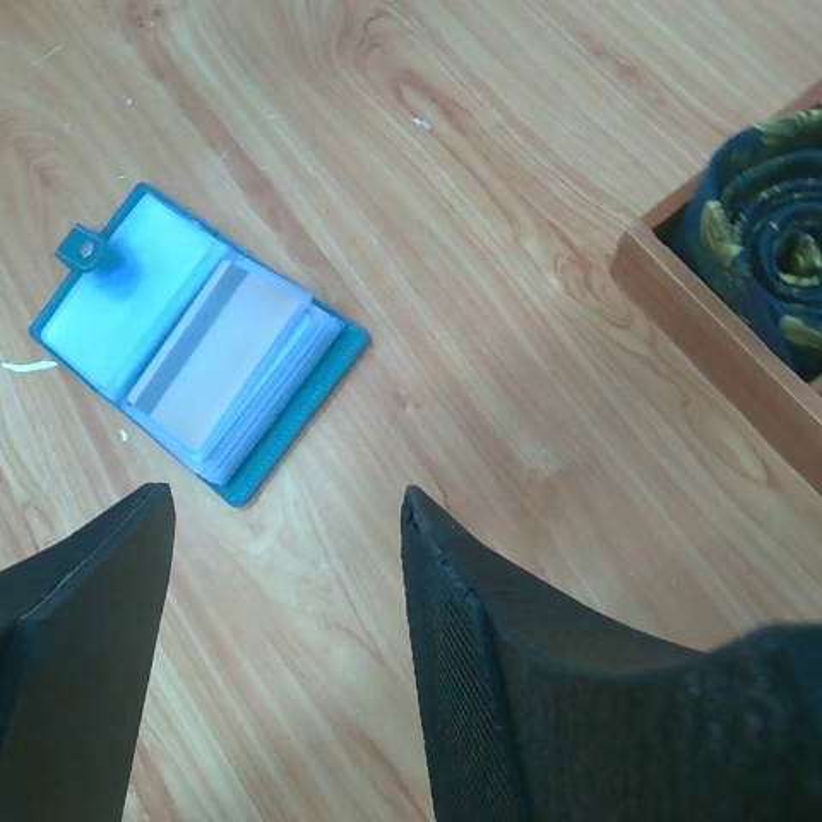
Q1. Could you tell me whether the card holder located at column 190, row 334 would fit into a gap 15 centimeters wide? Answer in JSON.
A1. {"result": true}

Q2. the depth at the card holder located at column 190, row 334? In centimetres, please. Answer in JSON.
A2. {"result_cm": 36.2}

